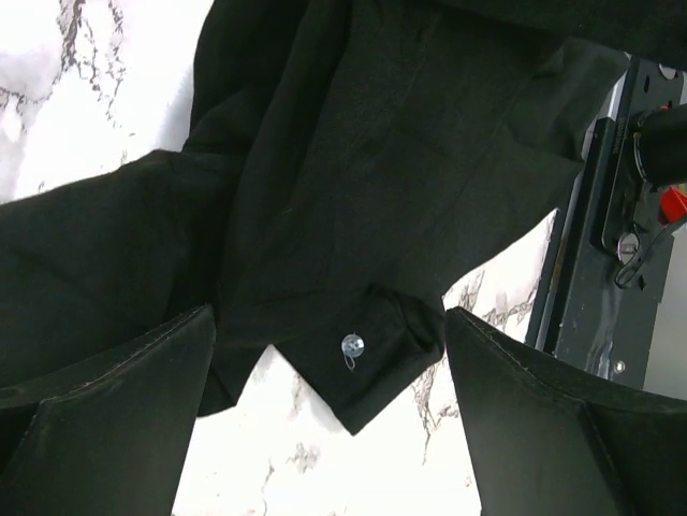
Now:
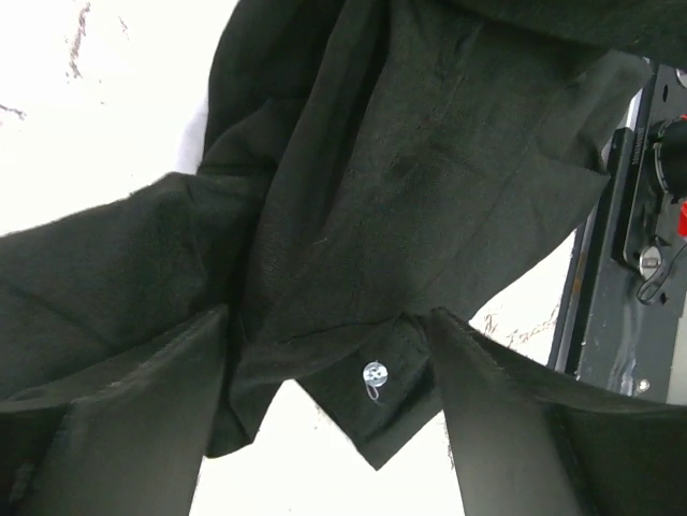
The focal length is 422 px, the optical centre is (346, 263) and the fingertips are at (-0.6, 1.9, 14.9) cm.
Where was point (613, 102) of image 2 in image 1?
[590, 92]
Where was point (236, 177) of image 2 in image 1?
[216, 155]
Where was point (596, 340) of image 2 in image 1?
[574, 322]
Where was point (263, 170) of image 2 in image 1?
[241, 148]
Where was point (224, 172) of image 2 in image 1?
[206, 150]
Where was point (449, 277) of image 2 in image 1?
[420, 253]
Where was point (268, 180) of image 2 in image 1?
[244, 157]
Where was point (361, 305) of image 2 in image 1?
[331, 274]
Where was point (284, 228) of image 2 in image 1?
[256, 200]
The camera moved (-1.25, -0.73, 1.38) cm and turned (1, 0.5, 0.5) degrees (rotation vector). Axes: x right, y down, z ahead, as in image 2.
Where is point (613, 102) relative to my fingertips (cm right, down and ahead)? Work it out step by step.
Same point in image 1: (590, 92)
Lens distortion: small
With the camera's turn undone = (590, 92) rotated by (-1, -0.5, -0.5) degrees = (582, 99)
Shift in x = 582 - 613 = -31 px
Pixels from centre = 582 - 346 = 236 px
Depth = (focal length × move right - pixels from centre × move ahead) / shift = (422 × (-1.25) - 236 × 1.38) / (-31) = (-527.5 - 325.68) / (-31) = -853.18 / (-31) = 27.5 cm
Right of the camera ≈ 17.7 cm
Down from the camera ≈ -10.6 cm
Offset = (right, down, depth) - fingertips = (17.7, -10.6, 27.5) - (-0.6, 1.9, 14.9) = (18.3, -12.5, 12.6) cm
Is that point where the fingertips would close? no
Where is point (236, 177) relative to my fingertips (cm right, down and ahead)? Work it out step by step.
Same point in image 1: (216, 155)
Lens distortion: small
With the camera's turn undone = (216, 155) rotated by (-1, -0.5, -0.5) degrees = (212, 164)
Shift in x = 212 - 236 = -24 px
Pixels from centre = 212 - 346 = -134 px
Depth = (focal length × move right - pixels from centre × move ahead) / shift = (422 × (-1.25) - (-134) × 1.38) / (-24) = (-527.5 - (-184.92)) / (-24) = -342.58 / (-24) = 14.3 cm
Right of the camera = (x - centre x) × depth / focal length = (236 - 346) × 14.3 / 422 = -3.7 cm
Down from the camera = (y - centre y) × depth / focal length = (177 - 263) × 14.3 / 422 = -2.9 cm
Offset = (right, down, depth) - fingertips = (-3.7, -2.9, 14.3) - (-0.6, 1.9, 14.9) = (-3.1, -4.8, -0.6) cm
Is that point where the fingertips would close? no
